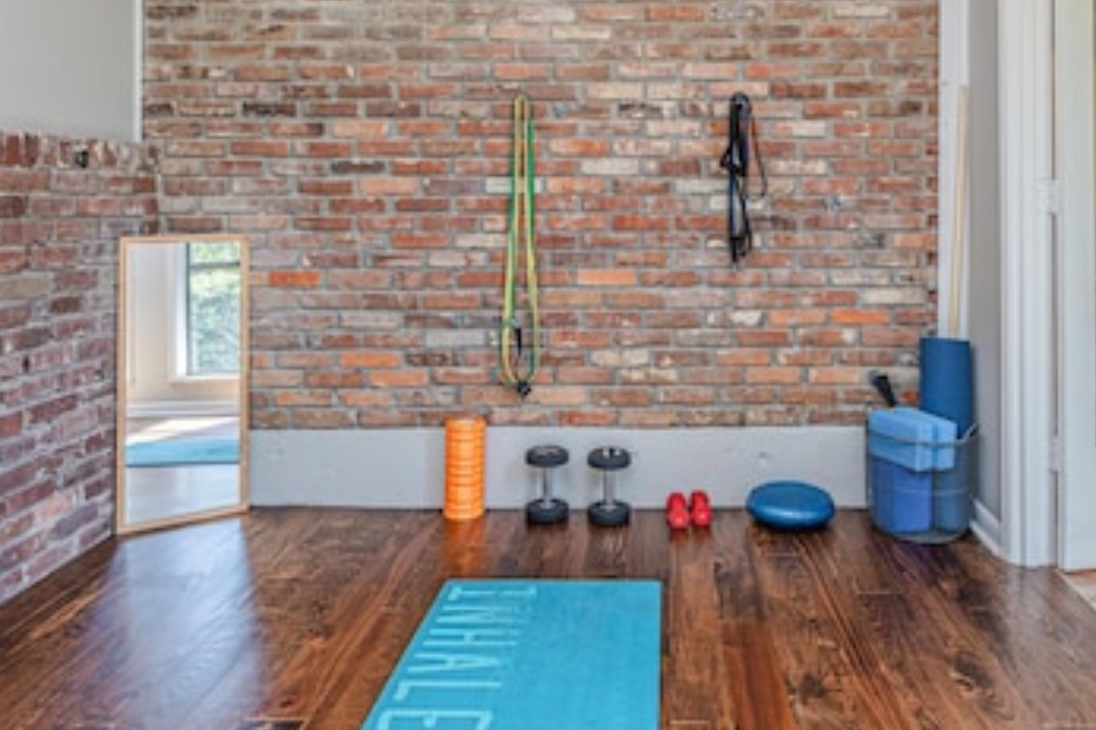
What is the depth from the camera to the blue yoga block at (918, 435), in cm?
347.5
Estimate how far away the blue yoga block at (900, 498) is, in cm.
350.4
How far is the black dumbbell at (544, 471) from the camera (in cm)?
363.2
